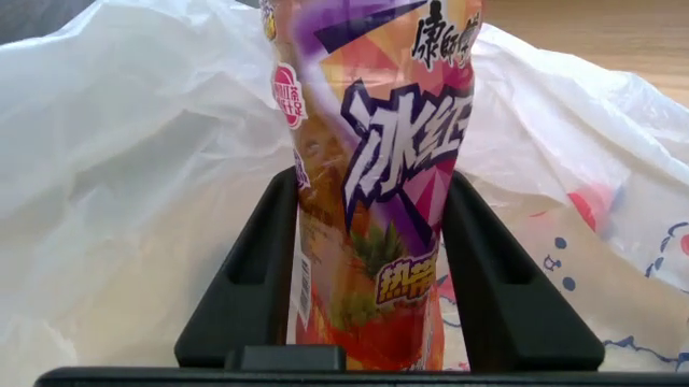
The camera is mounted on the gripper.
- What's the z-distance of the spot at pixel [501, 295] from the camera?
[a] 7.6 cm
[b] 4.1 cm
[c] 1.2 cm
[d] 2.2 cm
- [a] 7.6 cm
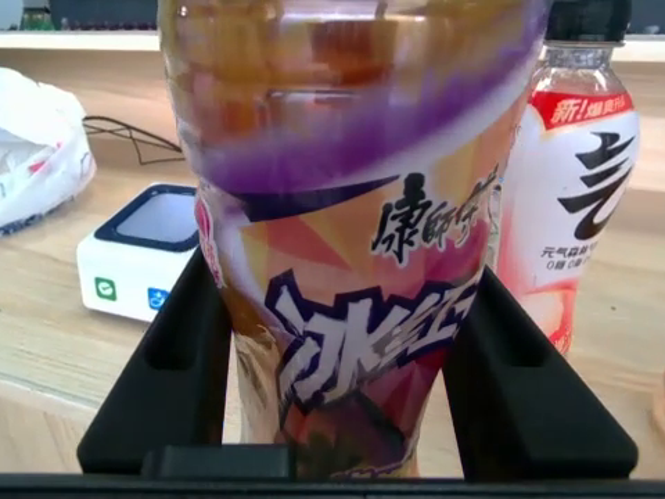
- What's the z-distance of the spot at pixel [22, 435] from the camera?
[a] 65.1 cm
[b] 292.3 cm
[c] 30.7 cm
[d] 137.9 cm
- [c] 30.7 cm
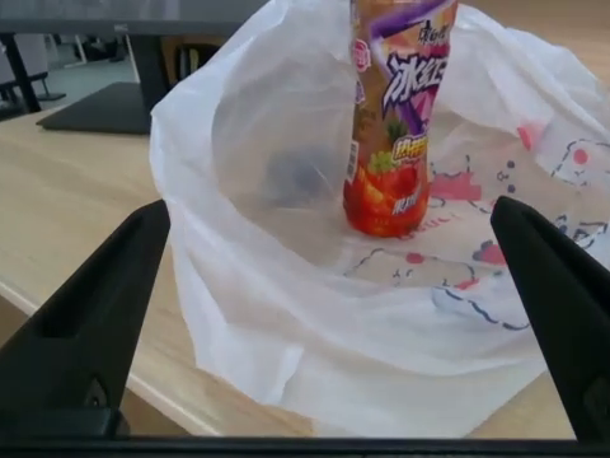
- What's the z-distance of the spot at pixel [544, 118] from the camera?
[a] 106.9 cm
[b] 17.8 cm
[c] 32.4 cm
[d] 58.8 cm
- [c] 32.4 cm
